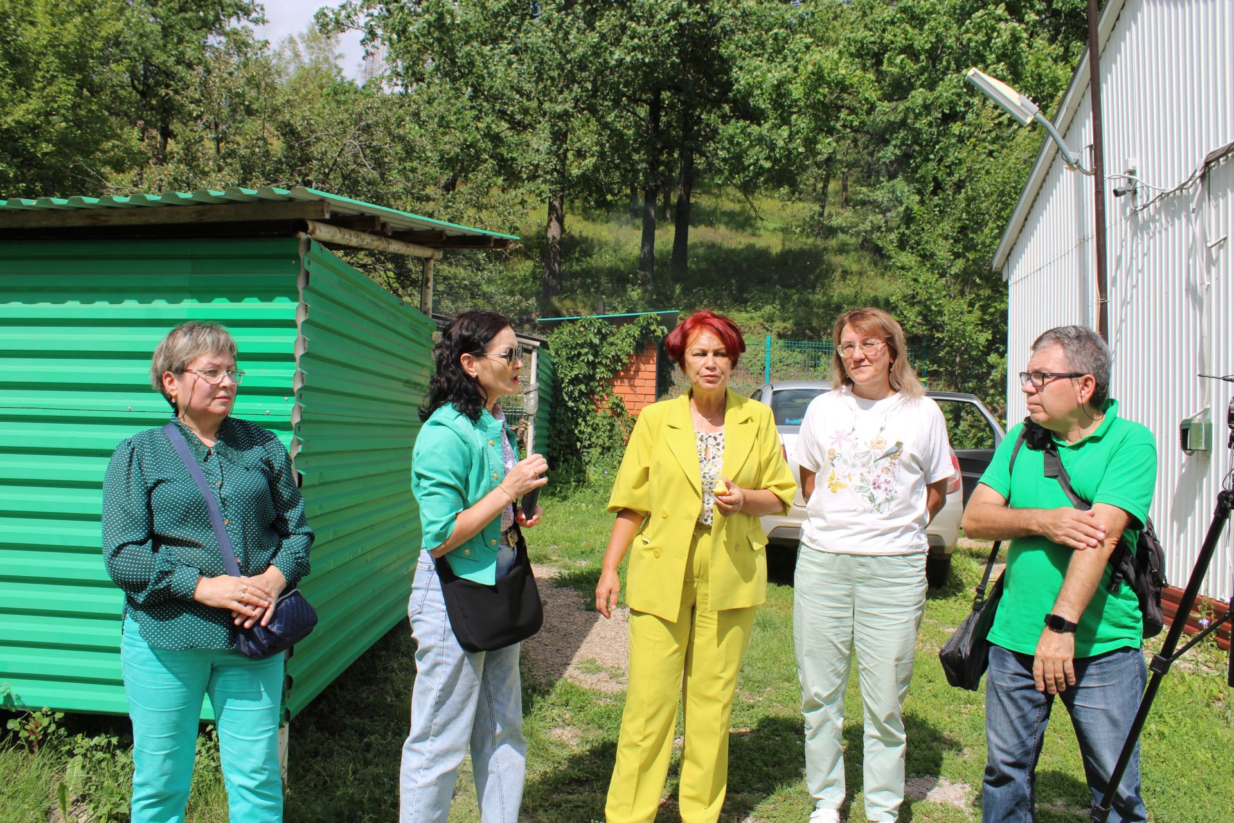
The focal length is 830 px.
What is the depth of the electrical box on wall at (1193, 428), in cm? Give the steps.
Edge pixels: (1206, 407), (1206, 451)
True size ≈ 30.2 cm
Size in the image = 451 − 407 = 44 px
Depth = focal length × true size / size in the image = 830 × 30.2 / 44 = 569.7 cm
